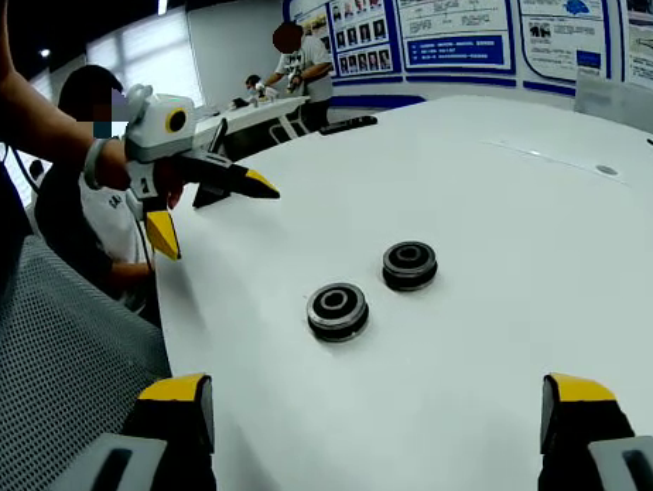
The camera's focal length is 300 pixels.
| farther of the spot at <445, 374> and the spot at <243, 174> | spot at <243, 174> |
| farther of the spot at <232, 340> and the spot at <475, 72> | spot at <475, 72> |
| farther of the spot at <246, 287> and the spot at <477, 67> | spot at <477, 67> |
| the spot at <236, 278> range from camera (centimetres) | 28 |
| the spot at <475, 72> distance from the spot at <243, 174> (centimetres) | 244 |
